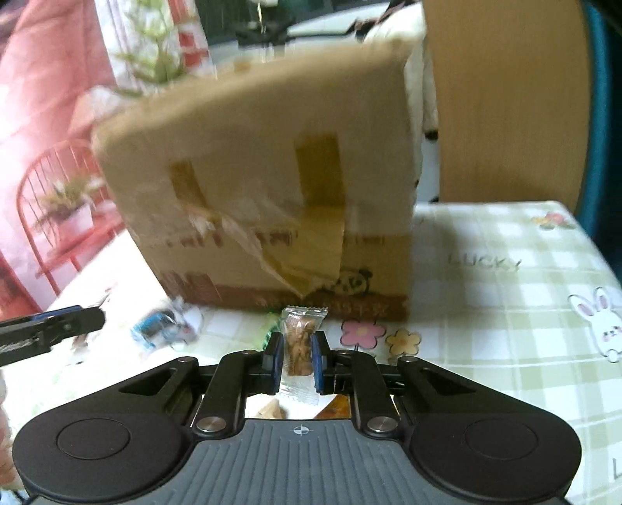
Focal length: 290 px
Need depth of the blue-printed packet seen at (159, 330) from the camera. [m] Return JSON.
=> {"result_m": 0.288}
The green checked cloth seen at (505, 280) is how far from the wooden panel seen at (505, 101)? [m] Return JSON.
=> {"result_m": 0.355}
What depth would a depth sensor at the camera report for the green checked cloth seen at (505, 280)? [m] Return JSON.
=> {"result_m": 0.261}
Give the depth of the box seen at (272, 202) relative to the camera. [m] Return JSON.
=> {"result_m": 0.207}
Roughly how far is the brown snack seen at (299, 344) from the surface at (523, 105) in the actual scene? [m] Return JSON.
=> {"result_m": 0.544}
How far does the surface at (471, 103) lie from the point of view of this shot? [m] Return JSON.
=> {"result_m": 0.406}
